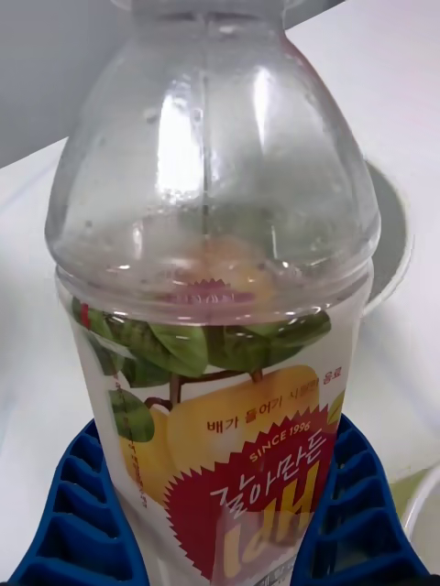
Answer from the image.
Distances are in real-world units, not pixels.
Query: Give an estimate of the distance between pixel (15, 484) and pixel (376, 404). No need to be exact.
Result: 45 centimeters or so.
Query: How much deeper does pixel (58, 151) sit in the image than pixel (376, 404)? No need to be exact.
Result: The gap is 32 centimeters.
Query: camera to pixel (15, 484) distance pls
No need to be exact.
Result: Maybe 44 centimeters.
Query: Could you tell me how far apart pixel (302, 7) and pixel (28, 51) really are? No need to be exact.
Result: Roughly 66 centimeters.
